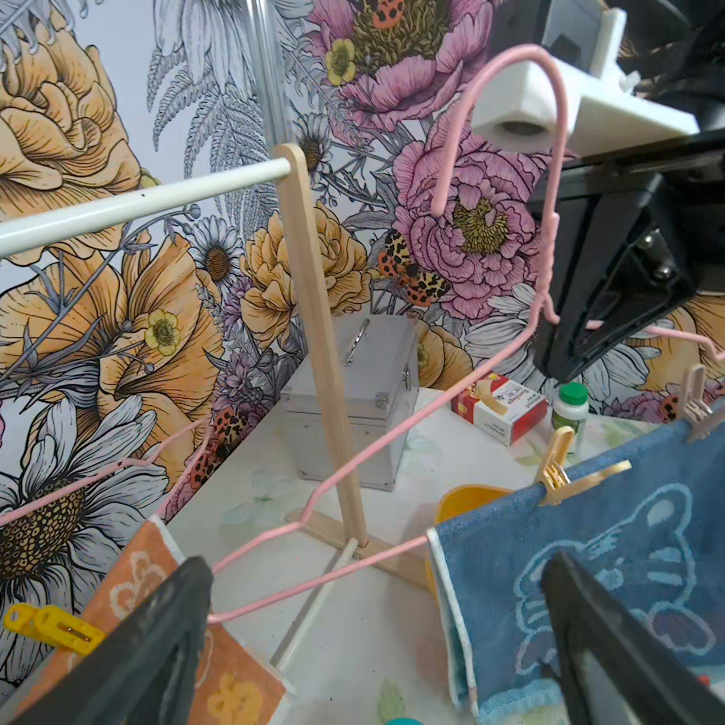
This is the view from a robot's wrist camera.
The arm sets a ruler down so it separates the yellow clothespin at (47, 625) from the wooden clothespin at (704, 416). Which side of the ruler is the wooden clothespin at (704, 416) on in the image, left or right?
right
Tapping the yellow clothespin at (47, 625) on its left edge sends it which way, away from the centre or toward the centre of the image?
toward the centre
When handing tools across in bottom-to-top image order, which of the yellow clothespin at (47, 625) or the wooden clothespin at (704, 416) passes over last?
the wooden clothespin
Starting from the centre of the picture, which direction leads toward the wooden clothespin at (704, 416), left or right?
right
